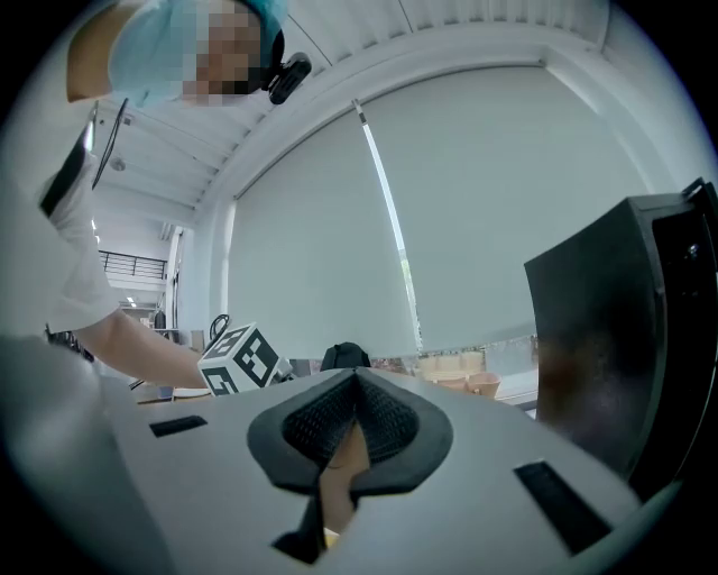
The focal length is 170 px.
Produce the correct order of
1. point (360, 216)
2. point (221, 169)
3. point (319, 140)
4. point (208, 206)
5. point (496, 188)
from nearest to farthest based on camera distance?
point (496, 188)
point (360, 216)
point (319, 140)
point (221, 169)
point (208, 206)

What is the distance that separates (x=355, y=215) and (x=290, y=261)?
0.526 metres

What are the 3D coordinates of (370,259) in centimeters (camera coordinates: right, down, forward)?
(5.6, -11.8, 84.3)

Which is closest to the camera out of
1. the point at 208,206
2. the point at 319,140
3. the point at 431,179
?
the point at 431,179

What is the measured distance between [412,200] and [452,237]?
0.877 feet

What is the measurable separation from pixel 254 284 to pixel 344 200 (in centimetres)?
95.8

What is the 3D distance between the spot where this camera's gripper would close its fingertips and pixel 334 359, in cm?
74.2

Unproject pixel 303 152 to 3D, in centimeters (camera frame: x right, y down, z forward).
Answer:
(-46.9, -110.0, 117.8)

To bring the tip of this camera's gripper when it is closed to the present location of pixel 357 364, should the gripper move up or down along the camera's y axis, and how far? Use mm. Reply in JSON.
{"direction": "down", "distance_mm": 307}

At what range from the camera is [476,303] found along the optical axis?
59.8 cm

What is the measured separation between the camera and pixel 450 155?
2.241ft

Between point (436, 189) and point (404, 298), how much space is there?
1.780ft

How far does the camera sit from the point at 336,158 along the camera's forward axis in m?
1.009

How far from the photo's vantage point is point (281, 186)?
4.064 feet

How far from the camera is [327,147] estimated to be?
106.2 centimetres

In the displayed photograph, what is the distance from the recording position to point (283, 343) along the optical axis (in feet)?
3.432

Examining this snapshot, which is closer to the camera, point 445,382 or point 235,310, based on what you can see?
point 445,382

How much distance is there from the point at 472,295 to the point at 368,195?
0.720 metres

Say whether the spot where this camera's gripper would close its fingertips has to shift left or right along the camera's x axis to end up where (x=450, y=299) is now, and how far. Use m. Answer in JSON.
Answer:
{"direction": "right", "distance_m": 0.379}

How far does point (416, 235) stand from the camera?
73.4cm

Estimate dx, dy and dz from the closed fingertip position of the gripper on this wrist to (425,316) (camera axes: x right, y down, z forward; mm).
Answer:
(287, 84, 578)

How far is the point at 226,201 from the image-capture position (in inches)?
61.07

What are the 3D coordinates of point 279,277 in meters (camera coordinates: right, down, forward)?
(-0.549, -0.039, 1.110)

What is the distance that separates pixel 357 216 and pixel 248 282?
105.9 centimetres

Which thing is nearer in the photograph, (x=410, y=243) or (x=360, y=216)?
(x=410, y=243)

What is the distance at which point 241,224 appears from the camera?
1470mm

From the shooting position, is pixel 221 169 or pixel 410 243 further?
pixel 221 169
